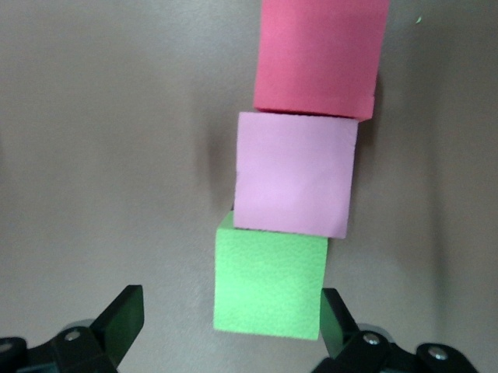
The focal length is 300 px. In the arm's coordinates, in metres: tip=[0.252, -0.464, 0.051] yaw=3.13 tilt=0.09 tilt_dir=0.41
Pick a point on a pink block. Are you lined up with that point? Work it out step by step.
Pink block: at (292, 172)
Where the gripper would land: (233, 301)
Error right in the image ≈ 0.033 m
Error up in the image ≈ 0.070 m
Image right, in the arm's axes = (cos(yaw), sin(yaw)) = (cos(3.13), sin(3.13)) = (-1.000, 0.012)
Image up, in the arm's axes = (-sin(yaw), cos(yaw)) = (-0.012, -1.000)
Move = error right × image right + error up × image up = 0.033 × (-1.000, 0.012) + 0.070 × (-0.012, -1.000) = (-0.034, -0.070) m
New position = tip + move = (0.252, -0.464) + (-0.034, -0.070) = (0.218, -0.534) m
Length of the move = √((-0.034)² + (-0.070)²) = 0.078 m
Lined up (within 0.02 m)? 0.078 ≥ 0.02, so no
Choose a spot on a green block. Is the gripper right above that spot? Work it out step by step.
Green block: at (269, 284)
Where the gripper would land: (233, 301)
Error right in the image ≈ 0.021 m
Error up in the image ≈ 0.009 m
Image right, in the arm's axes = (cos(yaw), sin(yaw)) = (cos(3.13), sin(3.13)) = (-1.000, 0.012)
Image up, in the arm's axes = (-sin(yaw), cos(yaw)) = (-0.012, -1.000)
Move = error right × image right + error up × image up = 0.021 × (-1.000, 0.012) + 0.009 × (-0.012, -1.000) = (-0.021, -0.009) m
New position = tip + move = (0.252, -0.464) + (-0.021, -0.009) = (0.231, -0.473) m
Length of the move = √((-0.021)² + (-0.009)²) = 0.023 m
Lined up (within 0.02 m)? 0.023 ≥ 0.02, so no
